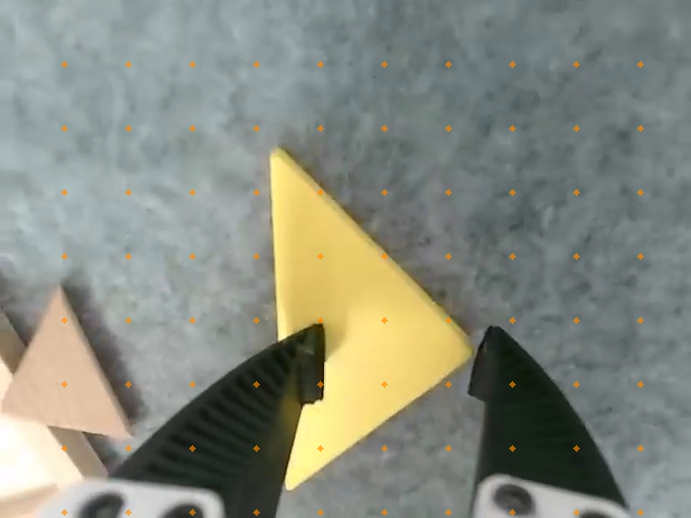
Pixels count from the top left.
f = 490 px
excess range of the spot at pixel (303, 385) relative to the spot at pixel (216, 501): 4 cm
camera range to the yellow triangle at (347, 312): 12 cm
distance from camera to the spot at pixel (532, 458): 8 cm
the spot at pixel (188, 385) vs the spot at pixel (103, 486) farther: the spot at pixel (188, 385)
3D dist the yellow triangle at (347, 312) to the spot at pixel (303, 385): 2 cm
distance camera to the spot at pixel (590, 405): 13 cm
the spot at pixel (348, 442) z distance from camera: 13 cm
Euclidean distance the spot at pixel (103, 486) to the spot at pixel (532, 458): 7 cm
